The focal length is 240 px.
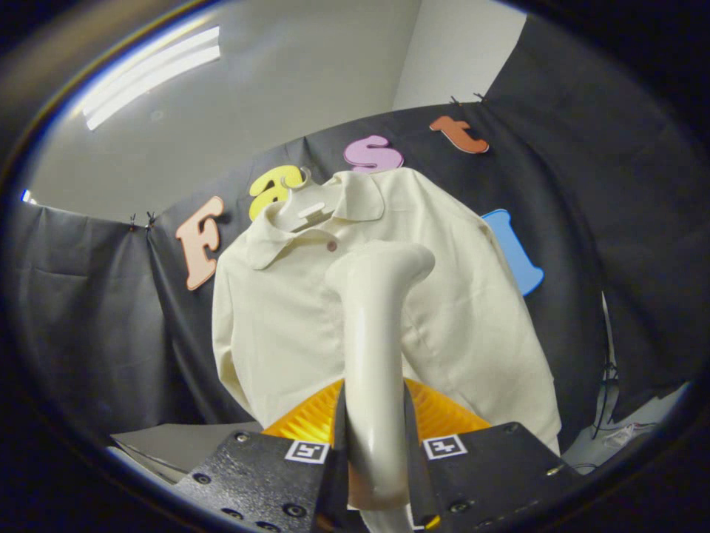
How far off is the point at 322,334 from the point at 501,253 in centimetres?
29.0

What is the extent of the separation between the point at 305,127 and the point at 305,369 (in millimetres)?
2493

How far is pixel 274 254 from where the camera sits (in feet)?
1.113

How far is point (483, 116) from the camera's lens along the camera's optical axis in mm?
804

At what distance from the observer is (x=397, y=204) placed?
363 millimetres

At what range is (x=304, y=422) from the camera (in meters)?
0.086

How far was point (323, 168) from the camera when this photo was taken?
805 mm

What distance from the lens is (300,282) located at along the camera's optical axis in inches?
12.78

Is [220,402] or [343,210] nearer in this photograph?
[343,210]

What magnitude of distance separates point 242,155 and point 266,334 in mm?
2341

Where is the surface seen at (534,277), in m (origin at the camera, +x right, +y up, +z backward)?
(0.526, -0.033, -0.573)

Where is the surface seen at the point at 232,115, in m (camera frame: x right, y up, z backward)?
(-1.094, 1.492, -1.483)

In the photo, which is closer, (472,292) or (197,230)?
(472,292)

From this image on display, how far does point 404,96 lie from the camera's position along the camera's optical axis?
1.778 meters

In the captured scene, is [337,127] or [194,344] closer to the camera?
[194,344]

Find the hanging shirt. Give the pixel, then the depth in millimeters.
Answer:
(474, 311), 281 millimeters

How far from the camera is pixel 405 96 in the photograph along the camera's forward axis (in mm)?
1767

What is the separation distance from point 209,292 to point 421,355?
713 millimetres
